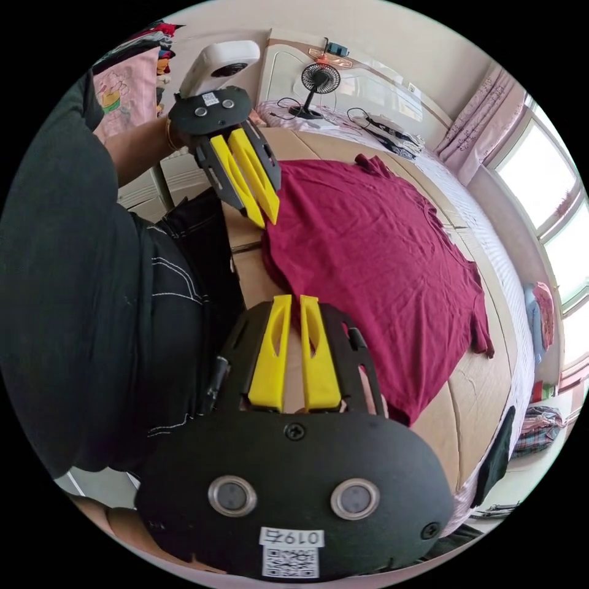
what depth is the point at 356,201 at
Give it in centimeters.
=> 31.4 cm
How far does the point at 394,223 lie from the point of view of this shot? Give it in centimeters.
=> 31.9 cm
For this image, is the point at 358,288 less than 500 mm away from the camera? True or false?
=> true
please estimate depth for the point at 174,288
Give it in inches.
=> 7.8 in
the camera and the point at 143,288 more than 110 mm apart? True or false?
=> true
